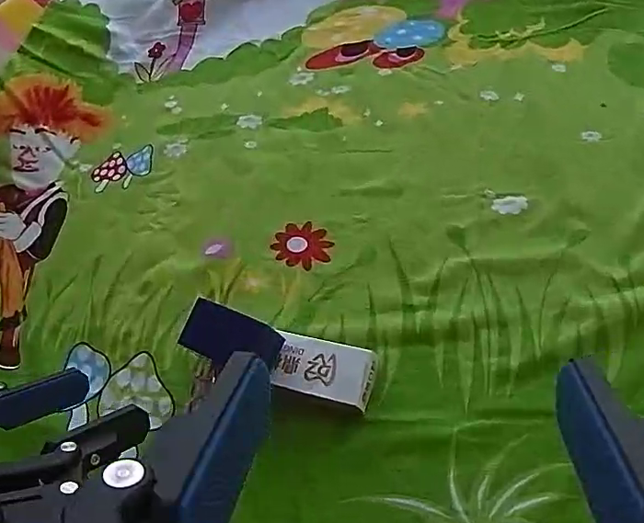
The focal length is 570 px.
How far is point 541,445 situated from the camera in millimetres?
247

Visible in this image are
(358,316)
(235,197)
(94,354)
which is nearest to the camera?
(358,316)

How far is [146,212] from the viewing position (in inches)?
15.97

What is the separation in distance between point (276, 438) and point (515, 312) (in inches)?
5.61

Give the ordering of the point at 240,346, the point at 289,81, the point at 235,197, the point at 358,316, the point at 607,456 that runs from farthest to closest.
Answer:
the point at 289,81
the point at 235,197
the point at 358,316
the point at 240,346
the point at 607,456

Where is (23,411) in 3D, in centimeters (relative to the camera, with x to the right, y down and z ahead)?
(-14.7, 7.4, 24.2)

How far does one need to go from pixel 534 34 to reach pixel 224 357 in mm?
320

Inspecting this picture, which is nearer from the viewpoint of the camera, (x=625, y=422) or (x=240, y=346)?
(x=625, y=422)

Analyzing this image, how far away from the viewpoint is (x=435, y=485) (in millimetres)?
254

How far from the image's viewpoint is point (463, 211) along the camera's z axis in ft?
1.068

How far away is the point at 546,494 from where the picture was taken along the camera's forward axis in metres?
0.234

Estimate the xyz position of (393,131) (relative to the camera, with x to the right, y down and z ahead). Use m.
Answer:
(0.047, -0.087, 0.374)

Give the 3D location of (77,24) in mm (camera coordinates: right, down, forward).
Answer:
(-257, -232, 505)

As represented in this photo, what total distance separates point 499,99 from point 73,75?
1.292 ft

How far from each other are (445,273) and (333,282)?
0.213 ft

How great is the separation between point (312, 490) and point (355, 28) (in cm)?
36.2

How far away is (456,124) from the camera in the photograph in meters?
0.363

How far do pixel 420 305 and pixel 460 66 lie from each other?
194mm

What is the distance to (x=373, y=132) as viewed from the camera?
1.244 feet

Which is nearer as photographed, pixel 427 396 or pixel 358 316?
pixel 427 396

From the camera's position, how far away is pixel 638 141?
31.3 cm

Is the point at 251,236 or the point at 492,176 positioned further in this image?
the point at 251,236

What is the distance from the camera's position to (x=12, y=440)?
13.24 inches
